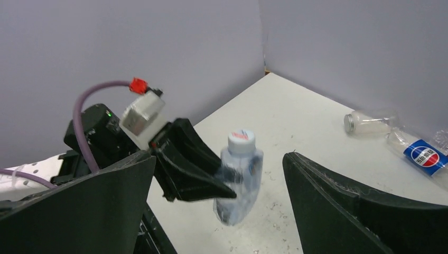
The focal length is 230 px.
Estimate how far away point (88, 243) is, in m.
0.078
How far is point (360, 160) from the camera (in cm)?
64.0
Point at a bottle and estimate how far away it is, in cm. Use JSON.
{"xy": [238, 173], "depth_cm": 27.0}
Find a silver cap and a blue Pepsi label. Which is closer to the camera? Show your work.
Silver cap: pixel (349, 121), depth ~ 68.4 cm
Blue Pepsi label: pixel (423, 155), depth ~ 55.9 cm
Comparison: 55.9 < 68.4
Closer: blue Pepsi label
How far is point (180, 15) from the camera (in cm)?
67.7
